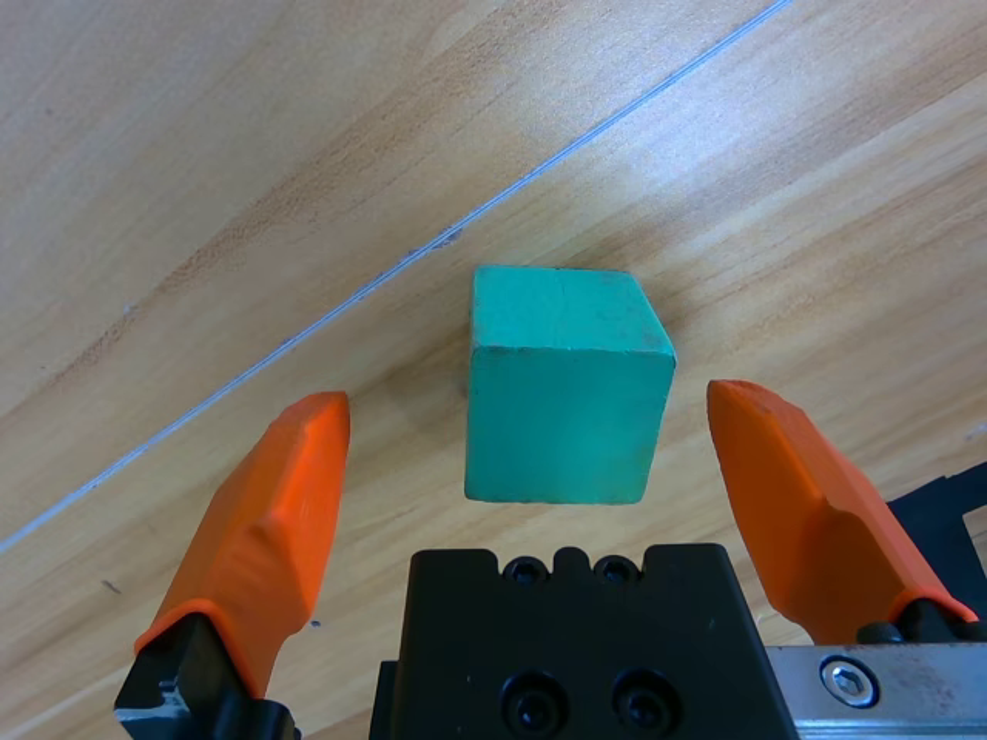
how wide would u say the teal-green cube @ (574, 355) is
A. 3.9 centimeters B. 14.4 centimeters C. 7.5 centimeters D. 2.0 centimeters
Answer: A
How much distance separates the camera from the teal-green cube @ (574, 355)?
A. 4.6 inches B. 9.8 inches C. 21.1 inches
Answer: A
